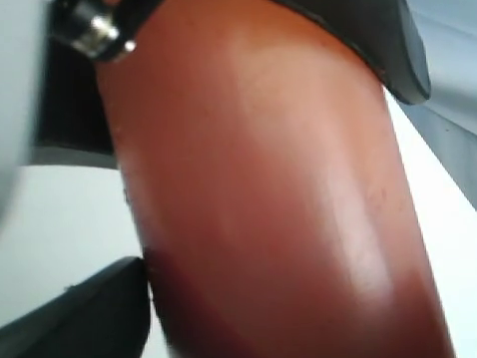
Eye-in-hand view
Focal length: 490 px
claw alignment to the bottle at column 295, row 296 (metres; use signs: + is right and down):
[-0.002, -0.022]
